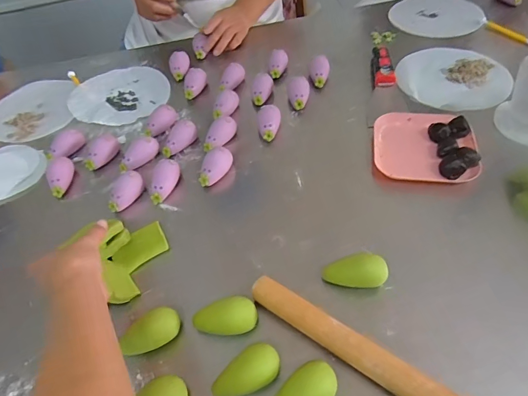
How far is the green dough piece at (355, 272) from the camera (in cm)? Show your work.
Endpoints: (322, 270), (388, 270)
Real size ~ 7.7 cm
Size in pixels = 388 - 322 = 66 px
Focal length ~ 390 px
Distance = focal length * real size / size in pixels = 390 * 7.7 / 66 = 45.5 cm
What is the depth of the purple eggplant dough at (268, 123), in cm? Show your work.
Endpoints: (269, 104), (269, 142)
Real size ~ 6.4 cm
Size in pixels = 142 - 104 = 38 px
Distance = focal length * real size / size in pixels = 390 * 6.4 / 38 = 65.7 cm
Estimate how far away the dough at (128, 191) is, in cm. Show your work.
Endpoints: (139, 174), (110, 209)
Real size ~ 6.9 cm
Size in pixels = sqrt((139 - 110)**2 + (209 - 174)**2) = 45 px
Distance = focal length * real size / size in pixels = 390 * 6.9 / 45 = 59.8 cm
